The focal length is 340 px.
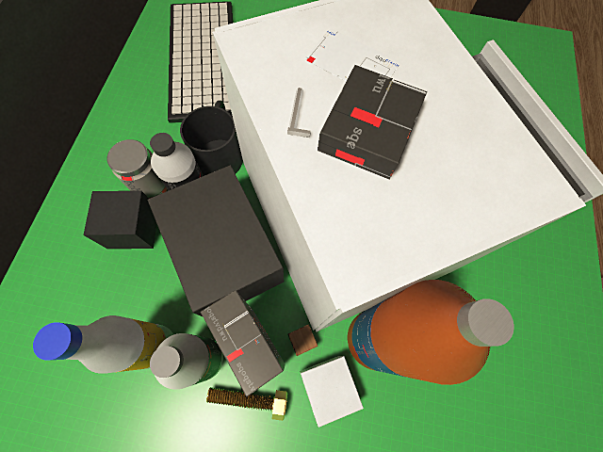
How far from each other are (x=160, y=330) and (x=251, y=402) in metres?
0.156

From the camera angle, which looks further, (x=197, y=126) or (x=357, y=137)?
(x=197, y=126)

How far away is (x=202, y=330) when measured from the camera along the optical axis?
508 mm

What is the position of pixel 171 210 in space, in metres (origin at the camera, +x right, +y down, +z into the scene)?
(-0.181, -0.022, 0.470)

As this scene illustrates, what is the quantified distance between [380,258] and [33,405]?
52.2 cm

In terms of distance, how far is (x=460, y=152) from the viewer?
1.044 feet

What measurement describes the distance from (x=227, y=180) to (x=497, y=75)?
0.478 m

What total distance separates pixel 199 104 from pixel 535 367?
2.334 ft

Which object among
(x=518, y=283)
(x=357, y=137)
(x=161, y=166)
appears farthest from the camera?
(x=518, y=283)

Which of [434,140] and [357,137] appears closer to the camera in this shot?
[357,137]

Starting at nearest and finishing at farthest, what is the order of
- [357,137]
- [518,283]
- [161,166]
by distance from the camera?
[357,137], [161,166], [518,283]

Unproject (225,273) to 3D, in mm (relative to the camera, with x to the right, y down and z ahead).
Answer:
(-99, 62, 442)

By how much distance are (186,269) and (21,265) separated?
30.5 cm

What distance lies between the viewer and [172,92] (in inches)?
25.19

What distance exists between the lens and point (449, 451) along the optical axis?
0.465 metres

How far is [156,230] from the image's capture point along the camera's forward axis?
56.1cm

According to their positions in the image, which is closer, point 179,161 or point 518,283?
point 179,161

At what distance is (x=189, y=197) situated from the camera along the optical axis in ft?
1.569

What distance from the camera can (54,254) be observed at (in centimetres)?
54.1

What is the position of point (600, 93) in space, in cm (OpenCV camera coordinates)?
(166.8, -73.8, 188.7)

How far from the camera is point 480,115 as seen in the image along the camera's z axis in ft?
1.096

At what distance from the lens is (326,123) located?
28.9 cm

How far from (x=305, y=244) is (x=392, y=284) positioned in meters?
0.078
